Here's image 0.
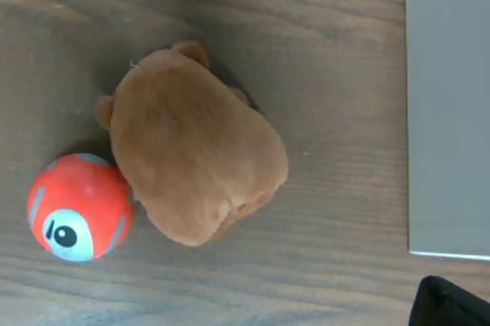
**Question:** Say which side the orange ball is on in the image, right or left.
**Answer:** left

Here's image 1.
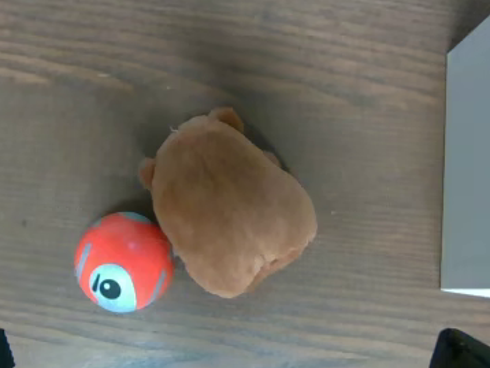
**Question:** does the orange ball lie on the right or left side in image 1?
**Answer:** left

